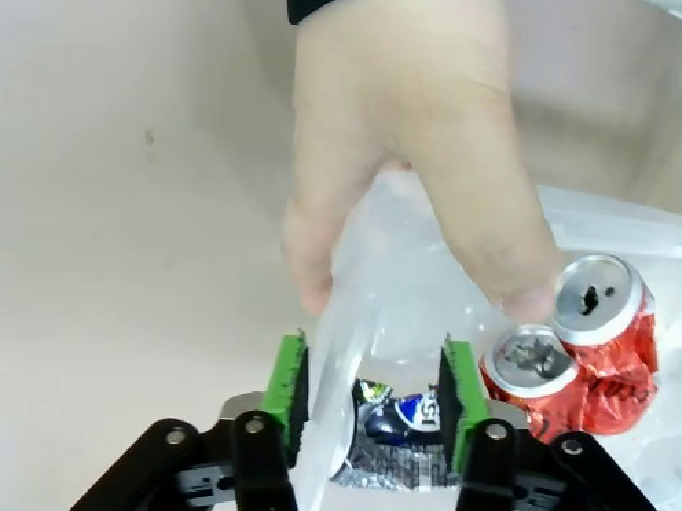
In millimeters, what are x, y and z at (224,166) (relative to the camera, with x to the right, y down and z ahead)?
(-72, -55, 300)

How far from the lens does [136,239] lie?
29.6 centimetres

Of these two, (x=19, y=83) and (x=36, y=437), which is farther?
(x=36, y=437)

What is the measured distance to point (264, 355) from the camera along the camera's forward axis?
0.364m

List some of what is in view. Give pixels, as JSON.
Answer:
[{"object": "dark can", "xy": [395, 416]}]

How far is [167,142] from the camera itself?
27.9 cm

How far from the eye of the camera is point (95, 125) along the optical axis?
259mm

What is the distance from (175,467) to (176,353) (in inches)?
10.18

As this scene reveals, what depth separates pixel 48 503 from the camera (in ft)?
1.185

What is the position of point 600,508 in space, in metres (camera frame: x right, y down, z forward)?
(0.052, 0.051, 0.082)

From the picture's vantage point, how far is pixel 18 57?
231 millimetres

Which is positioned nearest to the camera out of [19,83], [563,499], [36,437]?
[563,499]

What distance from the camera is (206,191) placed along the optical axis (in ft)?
0.990

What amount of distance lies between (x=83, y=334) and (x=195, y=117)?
0.168 m

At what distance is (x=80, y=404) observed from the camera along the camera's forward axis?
335mm

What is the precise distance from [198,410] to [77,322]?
4.62 inches

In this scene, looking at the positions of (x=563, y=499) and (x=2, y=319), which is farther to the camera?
(x=2, y=319)

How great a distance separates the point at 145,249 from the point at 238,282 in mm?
68
